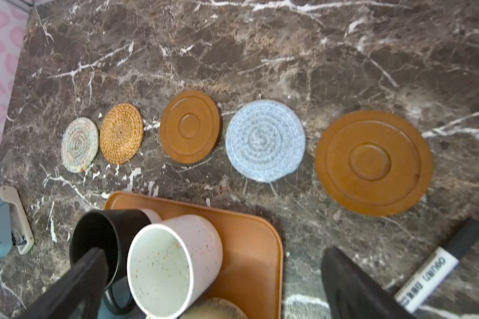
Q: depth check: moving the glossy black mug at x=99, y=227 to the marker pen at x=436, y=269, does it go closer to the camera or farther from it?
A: closer
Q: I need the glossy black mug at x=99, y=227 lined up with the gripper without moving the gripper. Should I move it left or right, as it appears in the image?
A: right
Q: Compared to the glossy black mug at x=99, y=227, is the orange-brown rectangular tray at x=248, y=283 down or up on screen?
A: down
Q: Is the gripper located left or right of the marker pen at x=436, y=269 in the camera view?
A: left
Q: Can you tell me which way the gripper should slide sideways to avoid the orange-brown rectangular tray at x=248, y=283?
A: left
